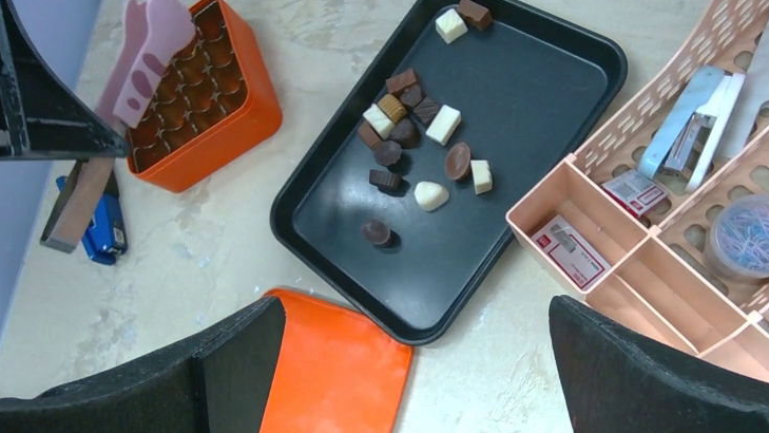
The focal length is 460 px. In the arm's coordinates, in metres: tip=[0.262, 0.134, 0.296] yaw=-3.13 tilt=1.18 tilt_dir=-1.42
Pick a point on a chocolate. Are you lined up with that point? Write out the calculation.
Chocolate: pixel (459, 152)
Going straight down, the gripper lands at: (522, 351)
Gap right in the image ~ -0.045 m
Gap up in the image ~ 0.190 m
Image right, in the arm's axes = (cos(yaw), sin(yaw)) = (cos(-3.13), sin(-3.13)) = (-1.000, -0.012)
Image up, in the arm's axes = (-sin(yaw), cos(yaw)) = (0.012, -1.000)
Move = gap right * image right + gap up * image up = -0.045 * (-1.000, -0.012) + 0.190 * (0.012, -1.000) = (0.047, -0.189) m
Target = tip + move = (0.262, 0.134) + (0.047, -0.189) = (0.309, -0.055) m
Length of the move = sqrt(0.047**2 + (-0.189)**2) = 0.195 m
Lined up (within 0.02 m)? 0.195 >= 0.02, so no
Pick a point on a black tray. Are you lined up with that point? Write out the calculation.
Black tray: pixel (527, 75)
Going straight down, the gripper lands at: (522, 351)
Gap right in the image ~ 0.024 m
Gap up in the image ~ 0.273 m
Image right, in the arm's axes = (cos(yaw), sin(yaw)) = (cos(-3.13), sin(-3.13)) = (-1.000, -0.012)
Image up, in the arm's axes = (-sin(yaw), cos(yaw)) = (0.012, -1.000)
Move = gap right * image right + gap up * image up = 0.024 * (-1.000, -0.012) + 0.273 * (0.012, -1.000) = (-0.021, -0.273) m
Target = tip + move = (0.262, 0.134) + (-0.021, -0.273) = (0.241, -0.139) m
Length of the move = sqrt((-0.021)**2 + (-0.273)**2) = 0.274 m
Lined up (within 0.02 m)? 0.274 >= 0.02, so no
